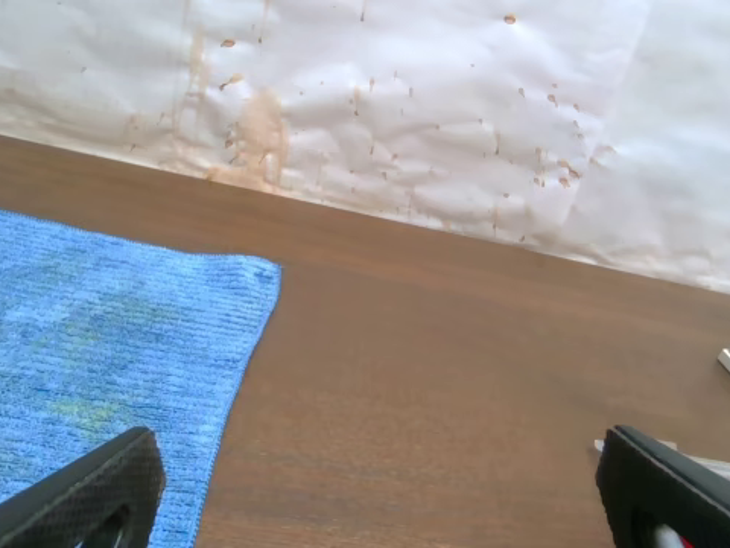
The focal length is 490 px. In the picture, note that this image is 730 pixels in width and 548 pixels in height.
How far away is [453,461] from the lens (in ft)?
1.023

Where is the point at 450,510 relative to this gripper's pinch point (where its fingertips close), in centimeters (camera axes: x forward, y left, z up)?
(18.6, -4.9, -10.0)

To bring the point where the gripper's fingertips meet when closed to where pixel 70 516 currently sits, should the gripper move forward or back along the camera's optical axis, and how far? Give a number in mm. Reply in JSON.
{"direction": "back", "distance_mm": 22}

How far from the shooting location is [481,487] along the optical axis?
0.299 m

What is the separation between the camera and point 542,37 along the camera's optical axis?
20.52 inches

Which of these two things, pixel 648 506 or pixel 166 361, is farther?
pixel 166 361

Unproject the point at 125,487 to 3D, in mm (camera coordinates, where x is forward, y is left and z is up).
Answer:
(88, 43, -38)

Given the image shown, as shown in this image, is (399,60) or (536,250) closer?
(399,60)

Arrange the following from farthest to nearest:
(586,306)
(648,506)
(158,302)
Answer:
1. (586,306)
2. (158,302)
3. (648,506)

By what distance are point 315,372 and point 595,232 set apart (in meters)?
0.438

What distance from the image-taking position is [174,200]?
523 millimetres

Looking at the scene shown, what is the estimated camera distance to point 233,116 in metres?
0.561

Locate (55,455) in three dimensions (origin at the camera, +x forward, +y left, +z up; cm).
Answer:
(25.3, 16.0, -9.4)

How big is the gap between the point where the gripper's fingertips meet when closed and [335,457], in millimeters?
213

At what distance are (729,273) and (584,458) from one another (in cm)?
46.8

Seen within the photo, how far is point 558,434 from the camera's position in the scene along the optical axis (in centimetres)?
35.4

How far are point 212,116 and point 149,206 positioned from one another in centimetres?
13.5

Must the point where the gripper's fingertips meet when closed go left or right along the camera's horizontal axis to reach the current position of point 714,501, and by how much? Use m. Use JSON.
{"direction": "right", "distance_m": 0.045}

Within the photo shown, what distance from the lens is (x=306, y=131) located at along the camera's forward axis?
22.38 inches

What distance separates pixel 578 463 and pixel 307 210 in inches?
14.98

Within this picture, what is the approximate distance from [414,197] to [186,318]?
12.98 inches

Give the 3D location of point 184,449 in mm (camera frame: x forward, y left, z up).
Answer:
(273, 100, -98)

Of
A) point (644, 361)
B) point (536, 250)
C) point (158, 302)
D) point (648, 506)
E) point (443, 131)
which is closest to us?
point (648, 506)

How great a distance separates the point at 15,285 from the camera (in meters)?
0.354

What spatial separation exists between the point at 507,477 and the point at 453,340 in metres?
0.134

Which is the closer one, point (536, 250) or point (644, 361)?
point (644, 361)

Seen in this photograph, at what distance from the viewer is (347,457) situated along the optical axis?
0.974 ft
